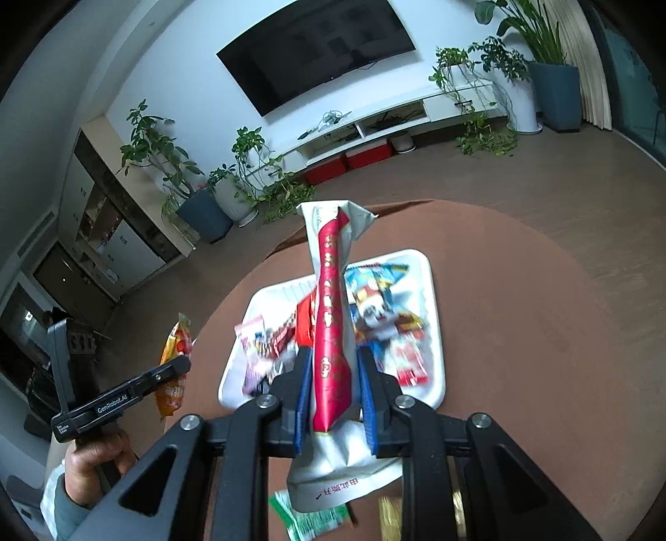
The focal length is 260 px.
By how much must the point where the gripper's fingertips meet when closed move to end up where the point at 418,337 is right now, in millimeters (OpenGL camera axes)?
(87, -15, -121)

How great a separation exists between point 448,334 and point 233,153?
241.9 centimetres

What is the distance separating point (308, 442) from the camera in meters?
0.09

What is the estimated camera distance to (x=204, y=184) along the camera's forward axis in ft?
7.11

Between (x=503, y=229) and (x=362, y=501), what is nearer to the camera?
(x=362, y=501)

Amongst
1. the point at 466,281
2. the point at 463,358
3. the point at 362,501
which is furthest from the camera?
the point at 466,281

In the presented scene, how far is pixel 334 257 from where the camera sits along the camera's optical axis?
0.12 metres

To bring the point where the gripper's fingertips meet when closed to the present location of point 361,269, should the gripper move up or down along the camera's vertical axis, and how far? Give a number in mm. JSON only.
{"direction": "up", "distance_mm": 57}

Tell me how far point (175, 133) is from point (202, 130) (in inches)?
13.80

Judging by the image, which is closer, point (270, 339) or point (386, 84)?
point (270, 339)

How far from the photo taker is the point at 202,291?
6.205ft

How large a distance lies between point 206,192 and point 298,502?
2547 mm

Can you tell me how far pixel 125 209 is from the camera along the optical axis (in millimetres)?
2324

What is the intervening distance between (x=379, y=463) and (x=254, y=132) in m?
2.28

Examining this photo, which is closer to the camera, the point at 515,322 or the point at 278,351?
the point at 515,322

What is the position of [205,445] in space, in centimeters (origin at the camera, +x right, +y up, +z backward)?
(-4.0, -5.0, -6.2)

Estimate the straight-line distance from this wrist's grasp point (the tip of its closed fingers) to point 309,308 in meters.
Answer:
0.15

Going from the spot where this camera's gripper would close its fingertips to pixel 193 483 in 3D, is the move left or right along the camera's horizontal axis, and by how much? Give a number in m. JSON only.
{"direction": "left", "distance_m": 0.039}

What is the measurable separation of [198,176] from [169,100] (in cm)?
90.4

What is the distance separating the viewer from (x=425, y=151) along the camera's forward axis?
1.63 metres

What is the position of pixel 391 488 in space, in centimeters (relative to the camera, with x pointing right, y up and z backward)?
(5.3, -18.3, -17.4)

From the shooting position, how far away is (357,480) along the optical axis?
8.2cm

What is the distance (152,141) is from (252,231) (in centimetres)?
147.8

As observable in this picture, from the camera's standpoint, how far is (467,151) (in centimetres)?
137.3

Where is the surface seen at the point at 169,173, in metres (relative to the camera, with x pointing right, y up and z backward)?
(-1.701, 1.190, -2.053)

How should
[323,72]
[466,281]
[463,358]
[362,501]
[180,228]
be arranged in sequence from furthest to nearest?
[180,228], [323,72], [466,281], [463,358], [362,501]

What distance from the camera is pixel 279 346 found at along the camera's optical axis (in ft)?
0.97
